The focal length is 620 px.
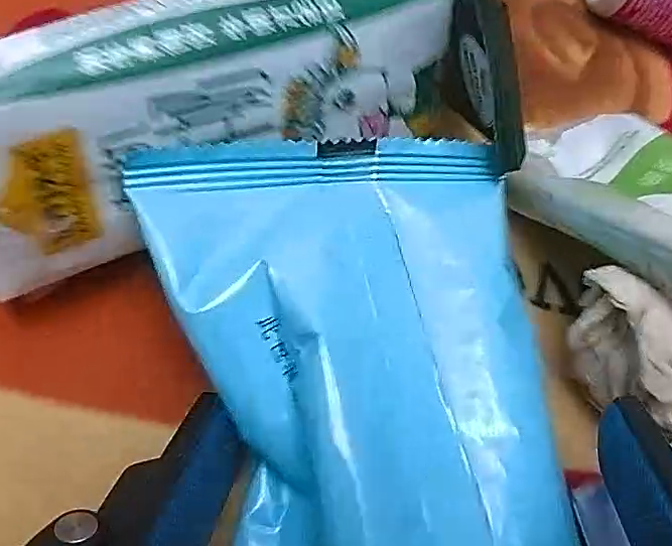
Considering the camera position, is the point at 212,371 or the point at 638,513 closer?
the point at 638,513

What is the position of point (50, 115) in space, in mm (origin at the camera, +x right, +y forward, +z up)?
(-55, 107, 29)

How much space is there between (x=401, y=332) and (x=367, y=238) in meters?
0.019

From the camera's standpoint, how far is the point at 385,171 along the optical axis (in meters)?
0.125

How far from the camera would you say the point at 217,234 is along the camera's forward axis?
113 millimetres

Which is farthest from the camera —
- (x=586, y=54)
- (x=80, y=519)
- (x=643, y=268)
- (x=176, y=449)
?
(x=586, y=54)

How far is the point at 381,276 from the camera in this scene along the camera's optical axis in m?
0.115

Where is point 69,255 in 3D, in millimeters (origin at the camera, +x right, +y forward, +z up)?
(-57, 124, 3)

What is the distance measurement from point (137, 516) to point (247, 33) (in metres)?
0.091

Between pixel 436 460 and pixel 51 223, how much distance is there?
88mm

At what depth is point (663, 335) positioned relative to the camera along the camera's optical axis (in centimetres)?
11.5

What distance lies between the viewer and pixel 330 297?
0.111m

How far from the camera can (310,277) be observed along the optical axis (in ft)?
0.368

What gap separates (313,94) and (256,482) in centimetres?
8.1

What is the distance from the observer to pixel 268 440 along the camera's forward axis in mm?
105

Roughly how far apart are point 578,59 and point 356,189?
150mm

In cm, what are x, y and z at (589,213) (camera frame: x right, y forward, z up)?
(5.9, 13.6, 1.4)

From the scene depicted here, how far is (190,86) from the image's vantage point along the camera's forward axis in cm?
11.8

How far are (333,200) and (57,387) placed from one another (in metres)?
0.074

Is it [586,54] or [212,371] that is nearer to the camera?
[212,371]

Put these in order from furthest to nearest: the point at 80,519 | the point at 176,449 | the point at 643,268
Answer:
1. the point at 643,268
2. the point at 176,449
3. the point at 80,519

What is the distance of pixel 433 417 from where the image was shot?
106 mm
